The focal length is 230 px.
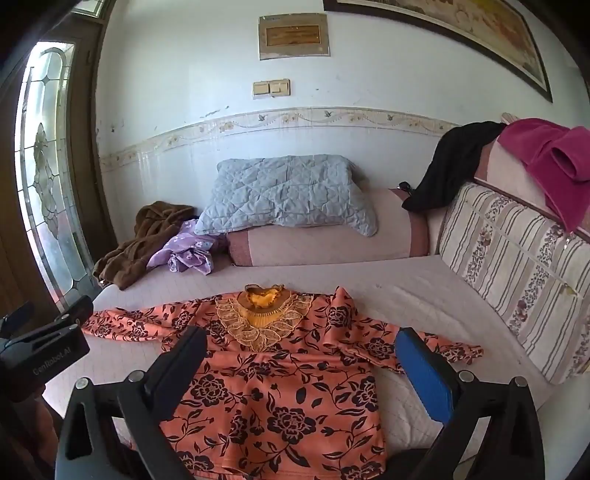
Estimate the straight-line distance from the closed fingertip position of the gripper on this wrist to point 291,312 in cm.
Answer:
45.3

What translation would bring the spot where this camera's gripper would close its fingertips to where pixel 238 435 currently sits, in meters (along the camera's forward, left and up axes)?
(0.134, 0.095, -0.239)

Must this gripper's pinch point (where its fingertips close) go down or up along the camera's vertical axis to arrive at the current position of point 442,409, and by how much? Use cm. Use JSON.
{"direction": "down", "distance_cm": 2.0}

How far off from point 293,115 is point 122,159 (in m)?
0.993

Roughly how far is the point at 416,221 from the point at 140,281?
1.104 m

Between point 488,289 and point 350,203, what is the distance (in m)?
0.554

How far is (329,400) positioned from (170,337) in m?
0.389

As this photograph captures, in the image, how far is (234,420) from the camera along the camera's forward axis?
28.6 centimetres

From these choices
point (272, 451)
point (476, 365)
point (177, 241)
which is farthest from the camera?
point (177, 241)

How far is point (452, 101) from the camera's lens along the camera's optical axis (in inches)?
30.77

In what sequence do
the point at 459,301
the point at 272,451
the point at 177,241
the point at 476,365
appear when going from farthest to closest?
1. the point at 177,241
2. the point at 459,301
3. the point at 476,365
4. the point at 272,451

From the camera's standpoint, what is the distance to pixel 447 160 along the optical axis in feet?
2.133

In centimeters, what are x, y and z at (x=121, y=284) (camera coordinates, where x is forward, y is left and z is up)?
(66.1, 67.0, -10.0)

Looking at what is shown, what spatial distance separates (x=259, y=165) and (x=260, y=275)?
17.61 inches

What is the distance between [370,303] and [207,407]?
1.573ft

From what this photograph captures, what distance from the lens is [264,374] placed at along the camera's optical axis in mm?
384

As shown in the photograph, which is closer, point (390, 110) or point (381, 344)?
point (381, 344)

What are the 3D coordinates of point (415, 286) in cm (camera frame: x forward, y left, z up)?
(64.7, -36.9, -9.0)

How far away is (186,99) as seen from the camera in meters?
0.814

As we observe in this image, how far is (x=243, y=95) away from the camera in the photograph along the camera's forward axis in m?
0.827

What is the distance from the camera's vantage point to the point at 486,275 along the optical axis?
535mm

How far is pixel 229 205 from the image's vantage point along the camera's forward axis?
29.28 inches

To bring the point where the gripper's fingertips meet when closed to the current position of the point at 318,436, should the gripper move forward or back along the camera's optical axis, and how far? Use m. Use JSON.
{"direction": "forward", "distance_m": 0.149}

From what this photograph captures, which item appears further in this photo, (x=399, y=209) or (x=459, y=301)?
(x=399, y=209)

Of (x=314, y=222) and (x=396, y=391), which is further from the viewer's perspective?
(x=314, y=222)

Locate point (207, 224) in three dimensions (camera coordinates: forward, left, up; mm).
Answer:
(752, 324, 118)

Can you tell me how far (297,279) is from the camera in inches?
28.99
